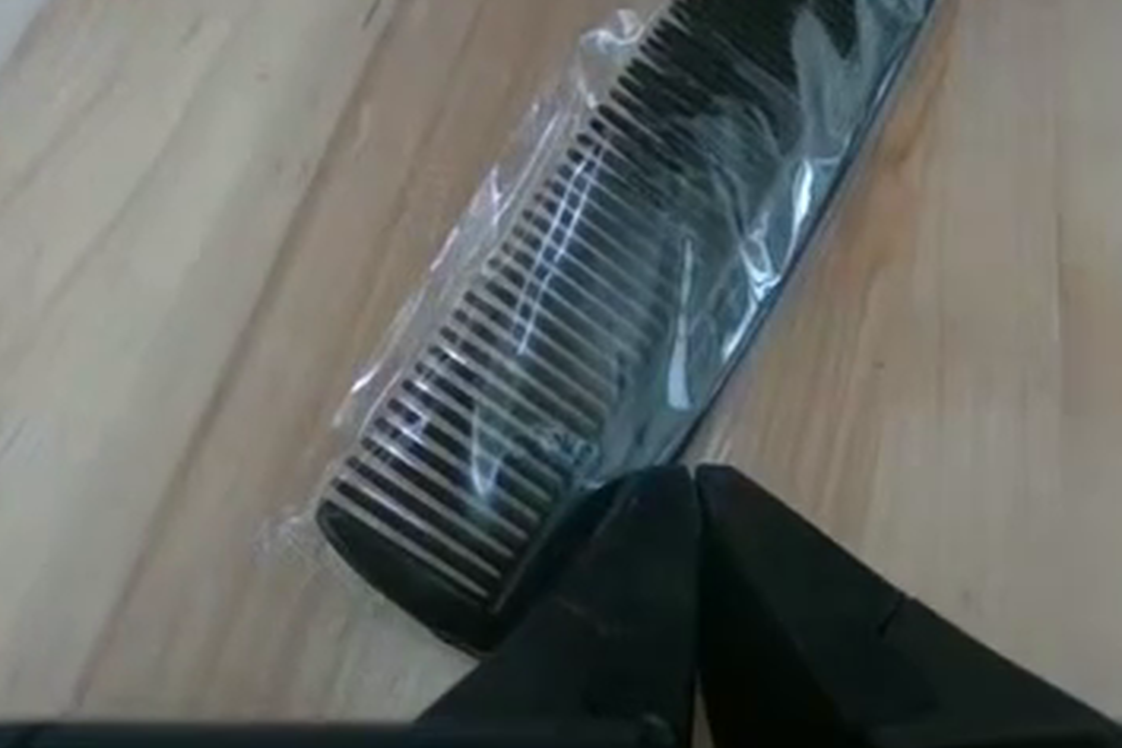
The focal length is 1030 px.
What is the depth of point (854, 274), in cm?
12.2
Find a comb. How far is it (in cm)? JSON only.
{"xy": [565, 369], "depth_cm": 10.9}
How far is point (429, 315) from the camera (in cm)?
12.4
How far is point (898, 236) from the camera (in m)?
0.124
